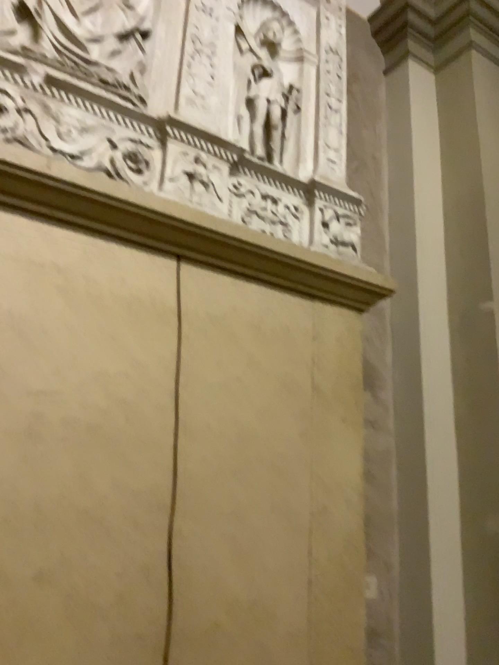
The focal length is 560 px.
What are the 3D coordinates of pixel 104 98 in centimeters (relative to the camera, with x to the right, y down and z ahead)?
(-43, -68, 163)

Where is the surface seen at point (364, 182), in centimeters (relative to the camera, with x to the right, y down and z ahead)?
(52, -68, 255)

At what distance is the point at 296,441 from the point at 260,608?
47 cm

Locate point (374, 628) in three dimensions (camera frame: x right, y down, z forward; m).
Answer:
(0.44, 1.07, 2.00)

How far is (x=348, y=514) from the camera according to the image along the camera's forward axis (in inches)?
68.6

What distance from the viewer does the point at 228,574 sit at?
1.49 metres

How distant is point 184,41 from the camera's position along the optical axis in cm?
190

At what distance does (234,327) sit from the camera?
1.68m

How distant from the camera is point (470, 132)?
97.5 inches

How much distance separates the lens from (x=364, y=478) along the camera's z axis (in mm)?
2154

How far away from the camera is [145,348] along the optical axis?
4.96 ft

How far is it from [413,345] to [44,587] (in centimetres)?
162

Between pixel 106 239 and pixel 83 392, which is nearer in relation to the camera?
pixel 83 392

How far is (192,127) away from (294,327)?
718 millimetres

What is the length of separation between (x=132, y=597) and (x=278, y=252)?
1.03 metres

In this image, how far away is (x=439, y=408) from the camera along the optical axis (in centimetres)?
224

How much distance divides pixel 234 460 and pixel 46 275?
71 cm

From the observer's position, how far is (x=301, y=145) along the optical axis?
7.04ft

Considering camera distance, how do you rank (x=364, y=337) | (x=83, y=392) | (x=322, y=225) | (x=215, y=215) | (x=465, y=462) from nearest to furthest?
(x=83, y=392) → (x=215, y=215) → (x=322, y=225) → (x=465, y=462) → (x=364, y=337)

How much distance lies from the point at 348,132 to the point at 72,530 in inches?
80.4

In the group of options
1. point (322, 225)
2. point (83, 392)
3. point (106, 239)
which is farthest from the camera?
point (322, 225)

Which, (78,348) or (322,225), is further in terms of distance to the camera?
(322,225)

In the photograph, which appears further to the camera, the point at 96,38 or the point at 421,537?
the point at 421,537
